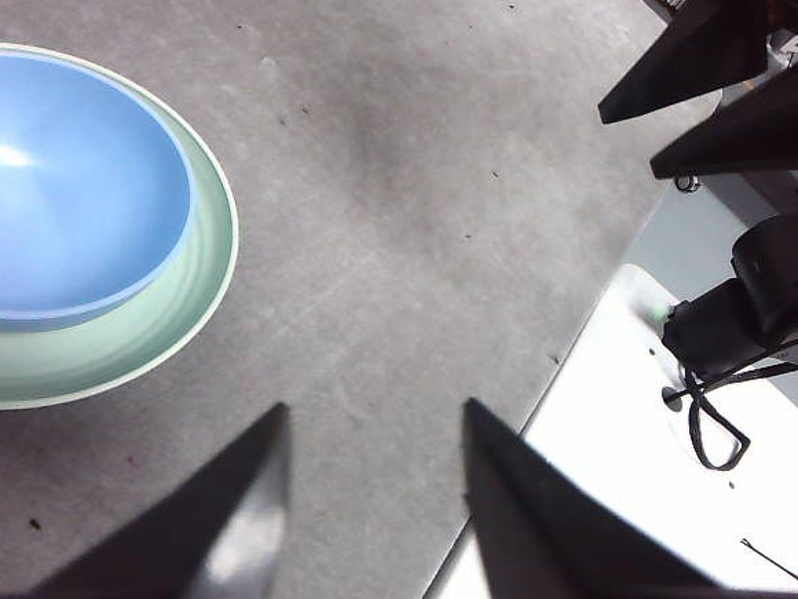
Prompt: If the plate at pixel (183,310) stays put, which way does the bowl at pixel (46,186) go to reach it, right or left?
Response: right

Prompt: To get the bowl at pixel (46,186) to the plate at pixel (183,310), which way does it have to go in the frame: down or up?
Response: down

